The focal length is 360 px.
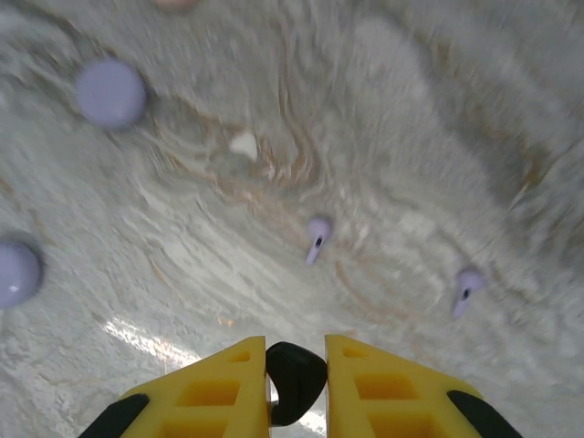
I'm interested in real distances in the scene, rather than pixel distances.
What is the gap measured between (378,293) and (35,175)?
272 millimetres

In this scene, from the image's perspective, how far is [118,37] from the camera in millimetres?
270

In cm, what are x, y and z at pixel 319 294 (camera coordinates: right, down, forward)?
(1.8, 5.3, 24.8)

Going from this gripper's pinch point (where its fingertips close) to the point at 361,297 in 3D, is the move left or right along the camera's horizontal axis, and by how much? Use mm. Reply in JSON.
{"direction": "right", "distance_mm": 46}

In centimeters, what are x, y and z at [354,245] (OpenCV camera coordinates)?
(4.2, 1.9, 24.7)

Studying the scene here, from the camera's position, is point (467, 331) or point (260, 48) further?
point (260, 48)

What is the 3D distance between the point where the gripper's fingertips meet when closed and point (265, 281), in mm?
160

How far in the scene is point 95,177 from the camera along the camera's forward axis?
0.267 m

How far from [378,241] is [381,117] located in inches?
3.42

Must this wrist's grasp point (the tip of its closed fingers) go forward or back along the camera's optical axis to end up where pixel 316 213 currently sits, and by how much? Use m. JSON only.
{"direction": "forward", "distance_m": 0.157}

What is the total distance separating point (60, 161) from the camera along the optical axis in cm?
27.0

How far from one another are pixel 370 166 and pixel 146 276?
0.588 ft

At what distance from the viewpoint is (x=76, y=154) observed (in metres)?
0.269

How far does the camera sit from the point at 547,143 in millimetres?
238

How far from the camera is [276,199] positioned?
254 mm

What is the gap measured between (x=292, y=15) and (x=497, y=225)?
20.7 cm

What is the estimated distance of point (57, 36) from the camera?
27.5cm

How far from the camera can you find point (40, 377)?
0.865ft

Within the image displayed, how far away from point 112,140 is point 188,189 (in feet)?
0.233

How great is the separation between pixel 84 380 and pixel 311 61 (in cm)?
28.6

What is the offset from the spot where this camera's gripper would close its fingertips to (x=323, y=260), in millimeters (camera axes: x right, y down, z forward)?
(20, -6, 155)

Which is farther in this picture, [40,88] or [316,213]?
[40,88]

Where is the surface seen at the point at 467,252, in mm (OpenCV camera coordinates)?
(117, 23, 240)

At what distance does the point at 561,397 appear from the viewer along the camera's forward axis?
0.756 ft

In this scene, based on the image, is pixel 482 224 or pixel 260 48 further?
pixel 260 48
